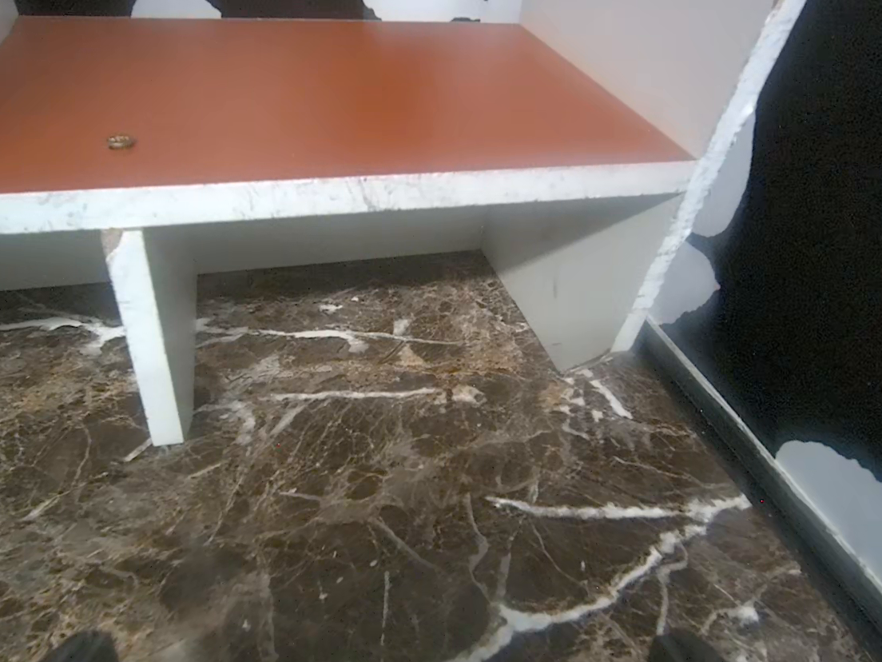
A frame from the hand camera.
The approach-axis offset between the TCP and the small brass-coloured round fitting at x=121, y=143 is 10.1 centimeters.
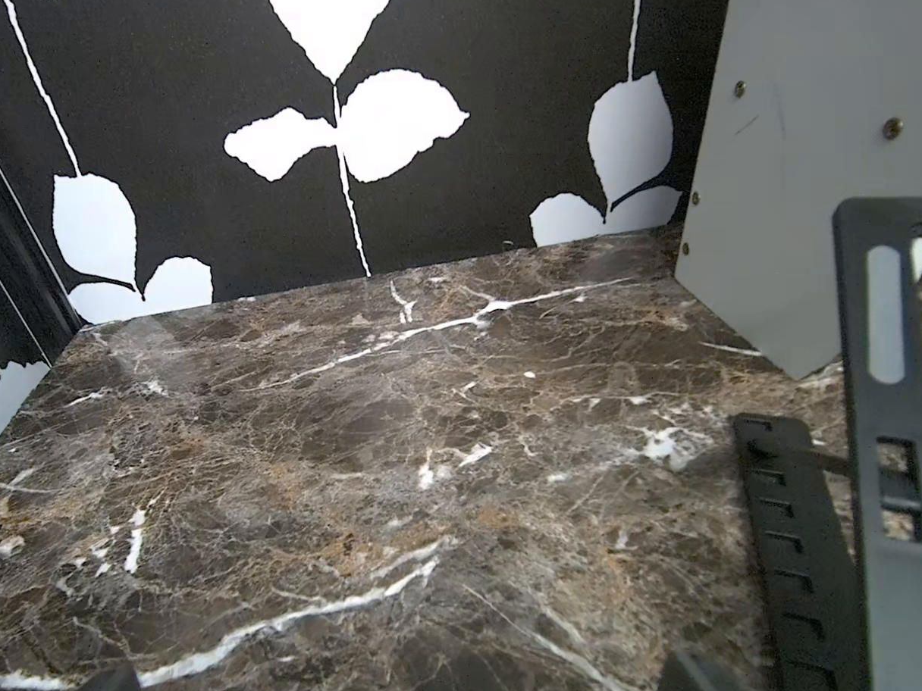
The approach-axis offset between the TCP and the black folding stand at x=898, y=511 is 4.2 centimeters.
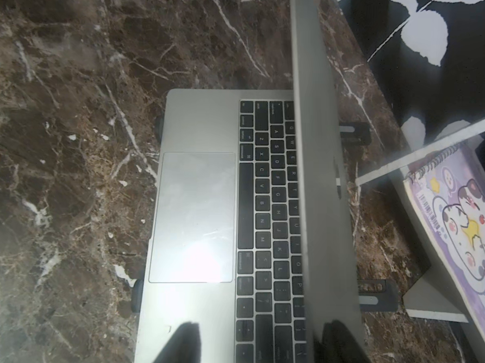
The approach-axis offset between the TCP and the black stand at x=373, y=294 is 12.9 centimeters.
